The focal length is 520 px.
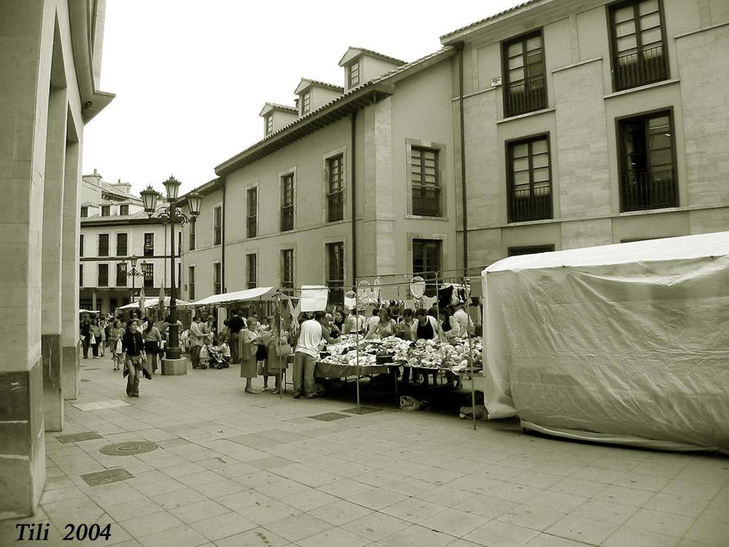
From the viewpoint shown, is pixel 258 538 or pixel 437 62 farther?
pixel 437 62

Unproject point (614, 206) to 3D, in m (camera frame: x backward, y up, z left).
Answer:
(-14.55, 1.90, -7.06)

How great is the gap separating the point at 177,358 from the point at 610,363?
501 inches

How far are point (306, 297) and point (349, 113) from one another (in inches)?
366

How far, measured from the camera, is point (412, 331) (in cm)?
1178

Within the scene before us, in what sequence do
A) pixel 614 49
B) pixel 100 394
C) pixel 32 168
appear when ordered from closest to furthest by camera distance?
pixel 32 168, pixel 100 394, pixel 614 49

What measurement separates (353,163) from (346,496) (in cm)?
1363

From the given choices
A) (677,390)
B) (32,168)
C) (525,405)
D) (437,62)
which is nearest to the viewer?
(32,168)

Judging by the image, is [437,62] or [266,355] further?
[437,62]

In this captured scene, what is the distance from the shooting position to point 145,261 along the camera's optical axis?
47500 millimetres

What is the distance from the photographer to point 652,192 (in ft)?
46.5

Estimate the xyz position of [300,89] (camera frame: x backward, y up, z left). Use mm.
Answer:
(-21891, 7801, 2703)

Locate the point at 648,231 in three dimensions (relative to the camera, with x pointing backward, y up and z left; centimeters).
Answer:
(-1412, 115, -776)

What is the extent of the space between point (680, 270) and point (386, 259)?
10.5m

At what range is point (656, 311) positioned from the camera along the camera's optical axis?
6.20 metres

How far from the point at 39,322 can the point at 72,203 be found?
582cm

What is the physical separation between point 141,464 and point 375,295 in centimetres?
847

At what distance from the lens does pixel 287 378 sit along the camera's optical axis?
14219mm

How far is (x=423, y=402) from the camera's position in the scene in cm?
940

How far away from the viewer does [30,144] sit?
4715 mm

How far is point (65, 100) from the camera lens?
25.9 feet

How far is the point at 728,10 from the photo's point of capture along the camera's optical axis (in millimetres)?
13102

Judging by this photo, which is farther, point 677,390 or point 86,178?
point 86,178
